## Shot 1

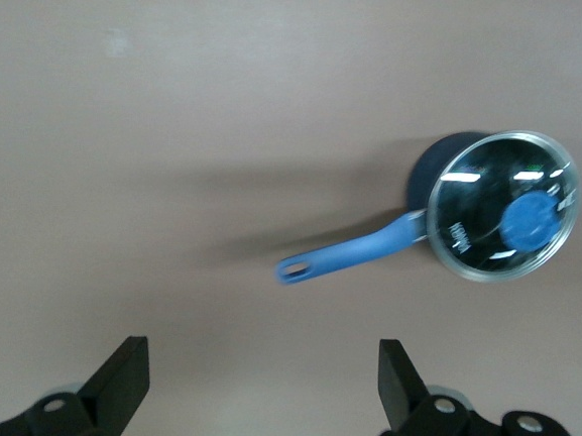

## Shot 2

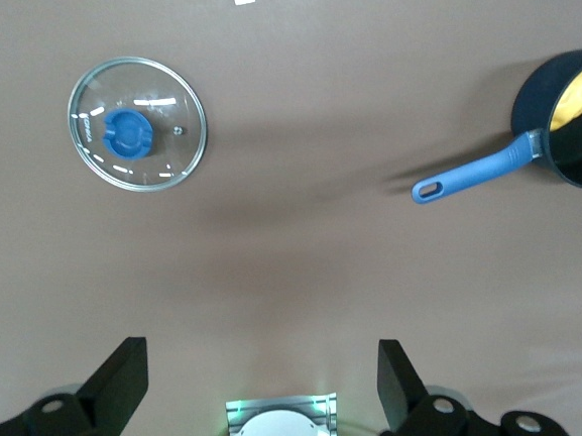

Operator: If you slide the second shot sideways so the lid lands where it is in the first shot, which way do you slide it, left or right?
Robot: right
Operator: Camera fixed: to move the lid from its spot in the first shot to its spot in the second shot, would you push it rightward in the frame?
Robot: no
